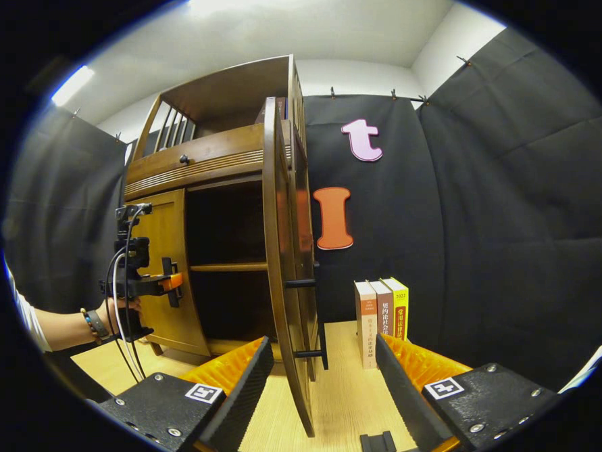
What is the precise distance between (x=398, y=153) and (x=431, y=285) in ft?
2.697

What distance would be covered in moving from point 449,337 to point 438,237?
2.149 ft

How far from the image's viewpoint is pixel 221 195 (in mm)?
646

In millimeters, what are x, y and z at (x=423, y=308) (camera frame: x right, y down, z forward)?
(635, 487, 918)

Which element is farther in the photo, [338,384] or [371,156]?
[371,156]

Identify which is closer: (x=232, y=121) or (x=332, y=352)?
(x=332, y=352)

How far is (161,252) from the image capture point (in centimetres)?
51.2

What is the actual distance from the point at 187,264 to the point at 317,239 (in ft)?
2.165

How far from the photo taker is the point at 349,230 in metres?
1.022

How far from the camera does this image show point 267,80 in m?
0.706

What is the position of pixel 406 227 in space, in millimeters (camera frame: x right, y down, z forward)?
(524, 5, 988)

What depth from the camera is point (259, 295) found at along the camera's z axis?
0.870 metres

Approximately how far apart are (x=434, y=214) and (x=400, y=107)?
2.652 ft

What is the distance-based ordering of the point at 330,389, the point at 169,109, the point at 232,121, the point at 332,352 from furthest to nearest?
the point at 232,121 > the point at 169,109 > the point at 332,352 > the point at 330,389

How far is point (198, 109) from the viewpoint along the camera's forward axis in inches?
33.85

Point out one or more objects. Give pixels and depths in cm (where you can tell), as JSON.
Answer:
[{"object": "black cloth wall", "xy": [515, 224]}, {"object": "pale wooden floor", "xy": [346, 407]}, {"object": "cabinet", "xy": [211, 164], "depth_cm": 51.1}]

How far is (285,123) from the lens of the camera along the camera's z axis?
501 millimetres

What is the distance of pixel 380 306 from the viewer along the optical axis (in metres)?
0.469
